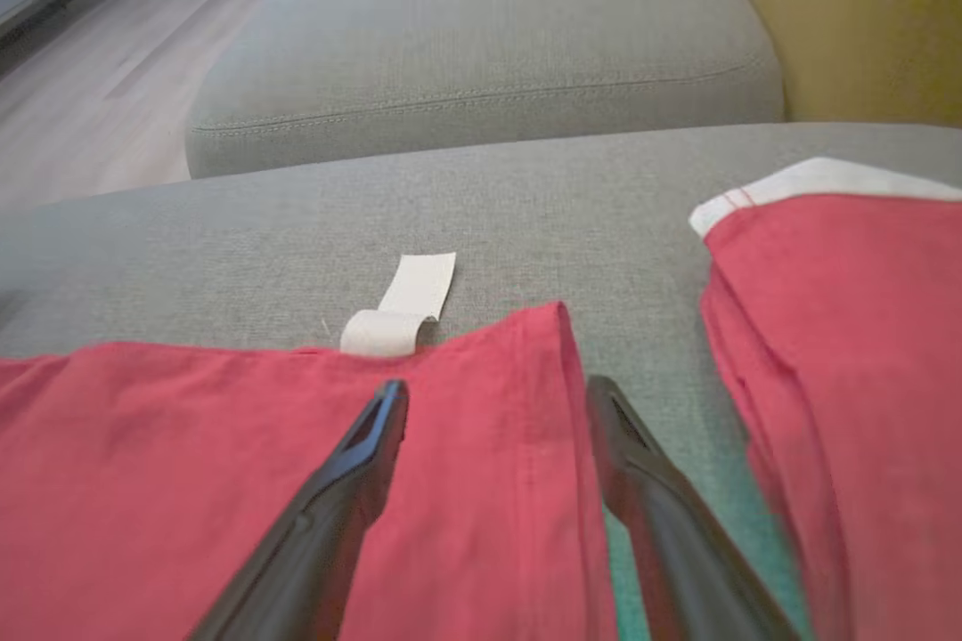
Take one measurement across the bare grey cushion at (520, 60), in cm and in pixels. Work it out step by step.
Actual span: about 48.9 cm
Edge pixels: (200, 92), (767, 36)
Span in pixels = sqrt((767 - 200)^2 + (92 - 36)^2) = 570 px
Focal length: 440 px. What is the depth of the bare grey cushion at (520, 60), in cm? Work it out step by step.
Depth = focal length * actual span / span in pixels = 440 * 48.9 / 570 = 37.7 cm
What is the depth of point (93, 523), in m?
0.13
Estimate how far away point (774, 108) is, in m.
0.34
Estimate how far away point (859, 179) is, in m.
0.12
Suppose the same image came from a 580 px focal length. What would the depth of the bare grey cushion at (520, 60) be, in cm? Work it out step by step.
Depth = focal length * actual span / span in pixels = 580 * 48.9 / 570 = 49.8 cm
